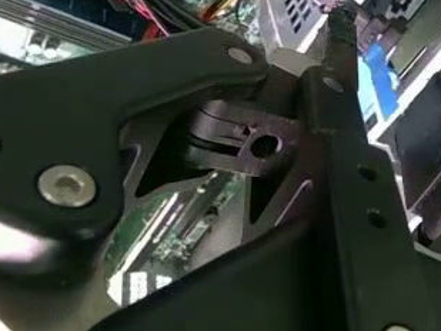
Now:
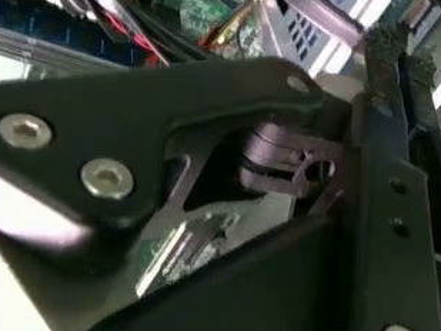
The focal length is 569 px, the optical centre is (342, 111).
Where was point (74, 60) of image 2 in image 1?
[76, 27]
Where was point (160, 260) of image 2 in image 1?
[151, 229]
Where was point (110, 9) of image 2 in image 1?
out of view
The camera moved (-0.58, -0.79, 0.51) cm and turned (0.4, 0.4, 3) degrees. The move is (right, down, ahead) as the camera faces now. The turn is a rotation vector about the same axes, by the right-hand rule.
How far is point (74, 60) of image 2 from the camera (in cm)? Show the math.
Match in image 1: (76, 27)
Lens distortion: small
With the camera's turn undone = (76, 27) rotated by (-0.4, -0.4, -3) degrees = (67, 45)
Disparity in y = 45 - 60 = -15 px
Pixels from centre = 45 - 111 = -66 px
Depth = (focal length · move down - pixels from centre · move ahead) / disparity = (569 · (-0.79) - (-66) · 0.51) / (-15) = (-449.51 - (-33.66)) / (-15) = -415.85 / (-15) = 27.7 cm
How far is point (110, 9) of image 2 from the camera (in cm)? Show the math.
Match in image 1: out of view, so can't triangulate
Estimated depth ≈ 23.2 cm
